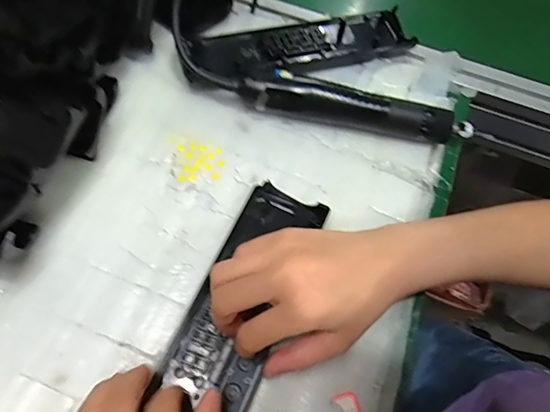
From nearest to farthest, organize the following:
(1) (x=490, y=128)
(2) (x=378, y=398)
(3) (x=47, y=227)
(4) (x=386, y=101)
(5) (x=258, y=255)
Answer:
(5) (x=258, y=255), (2) (x=378, y=398), (3) (x=47, y=227), (4) (x=386, y=101), (1) (x=490, y=128)

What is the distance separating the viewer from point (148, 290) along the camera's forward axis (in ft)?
1.14

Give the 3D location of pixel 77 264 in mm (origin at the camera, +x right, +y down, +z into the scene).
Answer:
(-153, 45, 353)

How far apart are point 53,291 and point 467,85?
0.43 metres

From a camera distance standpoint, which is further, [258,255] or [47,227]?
[47,227]

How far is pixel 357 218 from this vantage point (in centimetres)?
38.6

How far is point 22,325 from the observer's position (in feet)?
1.09

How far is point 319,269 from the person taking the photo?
11.10 inches

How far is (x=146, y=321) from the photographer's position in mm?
338

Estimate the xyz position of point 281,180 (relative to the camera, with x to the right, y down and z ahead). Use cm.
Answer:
(0.6, -2.3, 39.7)

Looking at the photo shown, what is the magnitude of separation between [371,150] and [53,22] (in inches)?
11.40

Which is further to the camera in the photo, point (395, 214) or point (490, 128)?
point (490, 128)

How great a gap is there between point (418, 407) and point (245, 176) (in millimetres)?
329

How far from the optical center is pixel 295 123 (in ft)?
1.38

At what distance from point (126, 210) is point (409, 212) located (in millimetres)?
244

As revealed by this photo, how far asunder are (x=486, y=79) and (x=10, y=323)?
19.41 inches

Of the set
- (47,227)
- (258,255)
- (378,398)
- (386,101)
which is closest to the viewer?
(258,255)

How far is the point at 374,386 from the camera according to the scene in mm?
328

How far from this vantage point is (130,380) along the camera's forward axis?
0.28 metres

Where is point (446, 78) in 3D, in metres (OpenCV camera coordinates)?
(0.180, -0.134, 0.463)

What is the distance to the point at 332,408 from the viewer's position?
0.32 m

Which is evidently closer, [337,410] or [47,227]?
[337,410]

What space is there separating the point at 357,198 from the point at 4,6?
1.090ft
